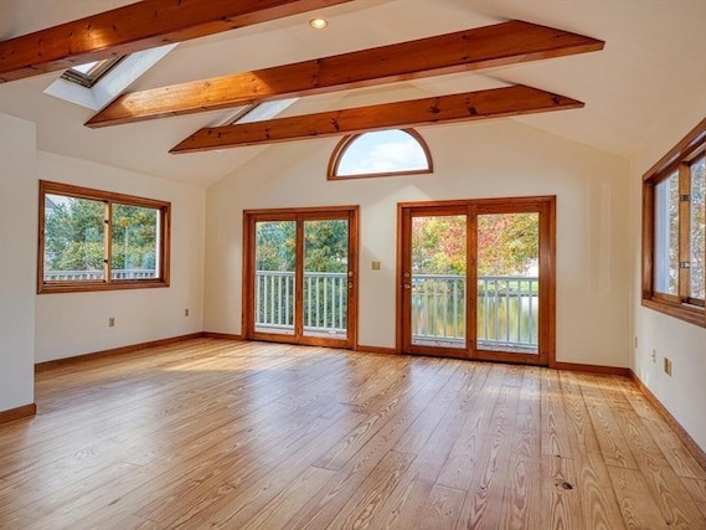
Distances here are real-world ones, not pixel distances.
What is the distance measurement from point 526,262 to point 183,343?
15.0 ft

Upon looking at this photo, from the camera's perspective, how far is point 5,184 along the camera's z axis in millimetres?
3026

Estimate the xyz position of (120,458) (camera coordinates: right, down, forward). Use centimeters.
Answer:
(-129, 107, 247)

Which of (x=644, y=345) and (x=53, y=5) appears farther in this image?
(x=644, y=345)

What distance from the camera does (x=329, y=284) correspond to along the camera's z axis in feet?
19.6

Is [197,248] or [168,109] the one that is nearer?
[168,109]

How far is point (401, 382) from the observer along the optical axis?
163 inches

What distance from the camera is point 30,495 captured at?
6.78 ft

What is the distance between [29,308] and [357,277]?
11.5ft

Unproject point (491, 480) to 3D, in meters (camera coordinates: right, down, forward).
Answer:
(0.71, 1.10, 2.28)

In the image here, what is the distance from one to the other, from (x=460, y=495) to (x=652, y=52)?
2.61 metres

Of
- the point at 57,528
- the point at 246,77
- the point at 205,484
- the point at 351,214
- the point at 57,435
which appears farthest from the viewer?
the point at 351,214

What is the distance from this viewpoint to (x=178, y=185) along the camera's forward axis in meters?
6.16

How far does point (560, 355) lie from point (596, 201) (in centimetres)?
168

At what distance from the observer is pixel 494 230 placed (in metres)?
5.13

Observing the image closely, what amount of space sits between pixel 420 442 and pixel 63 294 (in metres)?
4.10

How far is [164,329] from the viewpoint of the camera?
601cm

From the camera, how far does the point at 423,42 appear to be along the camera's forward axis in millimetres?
3044

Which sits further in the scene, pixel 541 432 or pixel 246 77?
pixel 246 77

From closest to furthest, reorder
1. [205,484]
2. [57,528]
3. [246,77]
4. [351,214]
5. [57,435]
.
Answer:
[57,528] → [205,484] → [57,435] → [246,77] → [351,214]

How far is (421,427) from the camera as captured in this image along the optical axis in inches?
119

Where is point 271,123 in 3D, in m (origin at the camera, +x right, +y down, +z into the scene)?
(-0.88, -1.52, 4.79)

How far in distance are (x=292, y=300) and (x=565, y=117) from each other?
396 centimetres
